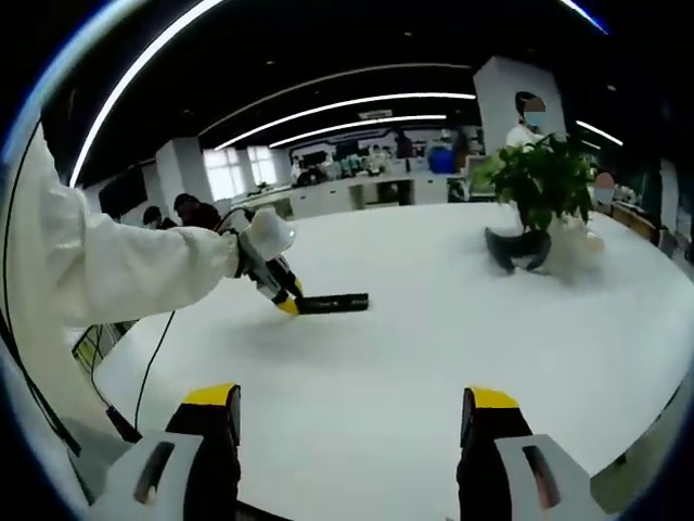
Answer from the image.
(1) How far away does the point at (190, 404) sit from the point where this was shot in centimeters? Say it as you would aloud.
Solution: seven centimetres
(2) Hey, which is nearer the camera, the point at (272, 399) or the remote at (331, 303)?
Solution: the point at (272, 399)
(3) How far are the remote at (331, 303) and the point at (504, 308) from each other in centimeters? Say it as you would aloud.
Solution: thirty-two centimetres
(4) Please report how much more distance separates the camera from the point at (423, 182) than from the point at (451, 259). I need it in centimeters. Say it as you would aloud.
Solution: one hundred eighty centimetres
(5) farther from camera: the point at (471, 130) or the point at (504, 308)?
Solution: the point at (471, 130)
